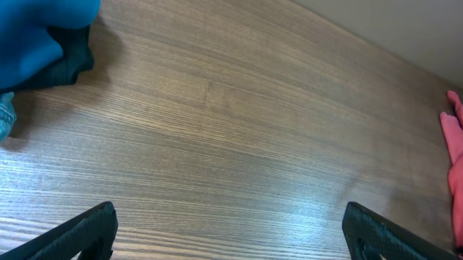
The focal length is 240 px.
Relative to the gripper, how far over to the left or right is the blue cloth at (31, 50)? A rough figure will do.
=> left 18 centimeters
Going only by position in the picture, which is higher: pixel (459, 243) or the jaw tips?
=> the jaw tips
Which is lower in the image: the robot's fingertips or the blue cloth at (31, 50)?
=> the robot's fingertips
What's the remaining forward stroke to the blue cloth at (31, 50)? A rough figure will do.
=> ~15 centimeters
